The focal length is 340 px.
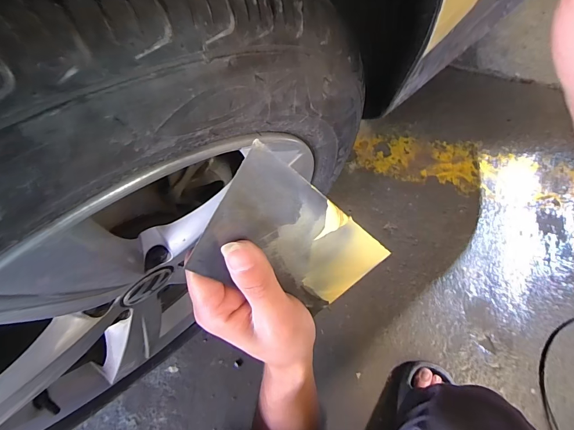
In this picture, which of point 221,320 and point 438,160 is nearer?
point 221,320

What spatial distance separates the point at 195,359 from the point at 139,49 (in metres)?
0.656

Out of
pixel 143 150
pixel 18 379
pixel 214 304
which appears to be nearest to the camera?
pixel 143 150

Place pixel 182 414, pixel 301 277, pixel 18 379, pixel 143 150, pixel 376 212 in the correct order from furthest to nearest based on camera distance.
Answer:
pixel 376 212 → pixel 182 414 → pixel 18 379 → pixel 301 277 → pixel 143 150

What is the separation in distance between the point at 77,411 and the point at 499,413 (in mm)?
512

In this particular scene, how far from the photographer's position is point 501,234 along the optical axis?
0.757 metres

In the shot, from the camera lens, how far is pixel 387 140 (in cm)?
80.9

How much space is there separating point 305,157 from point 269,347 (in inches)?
8.40

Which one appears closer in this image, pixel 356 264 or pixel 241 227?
pixel 241 227

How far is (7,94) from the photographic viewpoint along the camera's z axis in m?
0.107

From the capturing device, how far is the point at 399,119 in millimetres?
823

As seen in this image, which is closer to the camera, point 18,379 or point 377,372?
point 18,379

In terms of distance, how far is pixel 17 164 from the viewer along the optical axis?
4.75 inches

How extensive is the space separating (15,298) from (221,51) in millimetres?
183

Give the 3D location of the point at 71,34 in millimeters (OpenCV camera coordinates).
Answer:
(-72, -60, 115)

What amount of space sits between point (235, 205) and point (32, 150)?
0.261ft

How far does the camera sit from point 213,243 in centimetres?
17.4

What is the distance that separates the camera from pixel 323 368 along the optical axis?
2.241 feet

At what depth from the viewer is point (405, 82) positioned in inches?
17.04

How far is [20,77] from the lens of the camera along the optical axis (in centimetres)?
10.9

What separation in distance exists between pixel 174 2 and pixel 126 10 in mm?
20

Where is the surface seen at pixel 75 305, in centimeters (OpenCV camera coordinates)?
(-17.4, 7.5, 28.2)

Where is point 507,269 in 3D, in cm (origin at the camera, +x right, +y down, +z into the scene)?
(47.4, 11.8, 73.7)
